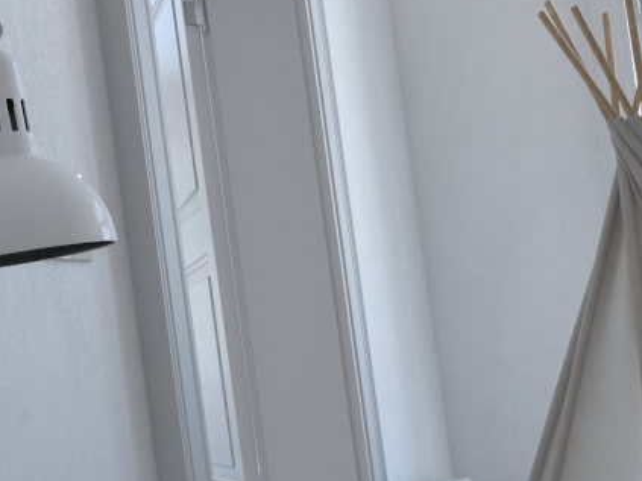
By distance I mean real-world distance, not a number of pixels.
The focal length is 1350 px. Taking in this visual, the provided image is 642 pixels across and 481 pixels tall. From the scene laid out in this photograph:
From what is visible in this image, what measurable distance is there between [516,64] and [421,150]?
34 centimetres

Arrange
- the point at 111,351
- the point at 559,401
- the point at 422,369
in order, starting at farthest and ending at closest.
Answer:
the point at 422,369 > the point at 559,401 > the point at 111,351

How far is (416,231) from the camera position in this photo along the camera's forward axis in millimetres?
3616

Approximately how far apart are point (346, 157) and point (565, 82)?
2.34 feet

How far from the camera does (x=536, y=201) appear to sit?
11.6 ft

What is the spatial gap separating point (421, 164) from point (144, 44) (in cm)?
161

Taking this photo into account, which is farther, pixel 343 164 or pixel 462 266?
pixel 462 266

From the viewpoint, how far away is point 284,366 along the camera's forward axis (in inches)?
114

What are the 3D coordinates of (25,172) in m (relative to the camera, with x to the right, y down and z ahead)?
(-0.29, -0.07, 1.31)

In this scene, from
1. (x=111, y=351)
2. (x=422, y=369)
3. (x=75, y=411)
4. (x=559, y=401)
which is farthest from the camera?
(x=422, y=369)

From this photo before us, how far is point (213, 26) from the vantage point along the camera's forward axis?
298cm

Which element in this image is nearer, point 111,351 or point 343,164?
point 111,351

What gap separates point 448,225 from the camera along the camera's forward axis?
11.9 feet

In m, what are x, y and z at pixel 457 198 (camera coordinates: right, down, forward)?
(0.36, -0.11, 3.62)

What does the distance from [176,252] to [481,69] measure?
168cm

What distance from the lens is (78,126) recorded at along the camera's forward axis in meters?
2.00

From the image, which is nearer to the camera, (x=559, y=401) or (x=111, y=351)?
(x=111, y=351)

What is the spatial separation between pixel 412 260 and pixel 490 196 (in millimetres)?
274

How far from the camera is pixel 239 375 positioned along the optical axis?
2914 mm

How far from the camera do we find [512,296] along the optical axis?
140 inches

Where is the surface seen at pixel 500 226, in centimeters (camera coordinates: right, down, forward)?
(47, -3, 357)

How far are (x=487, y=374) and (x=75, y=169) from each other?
6.04 feet

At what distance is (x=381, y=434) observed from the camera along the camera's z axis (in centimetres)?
292
